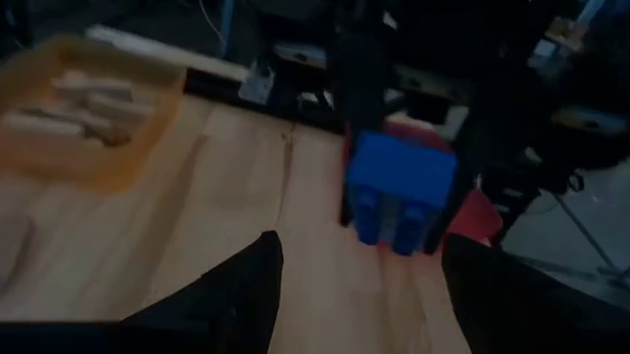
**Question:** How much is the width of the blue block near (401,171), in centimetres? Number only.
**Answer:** 3

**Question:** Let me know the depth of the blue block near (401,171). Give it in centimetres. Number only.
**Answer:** 12

